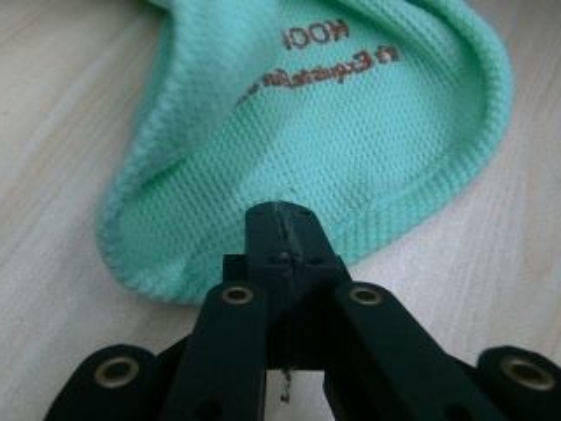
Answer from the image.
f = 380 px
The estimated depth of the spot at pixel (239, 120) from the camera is 11cm.
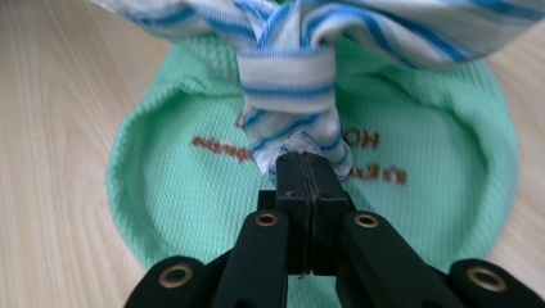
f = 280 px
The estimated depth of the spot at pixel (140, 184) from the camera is 14cm.
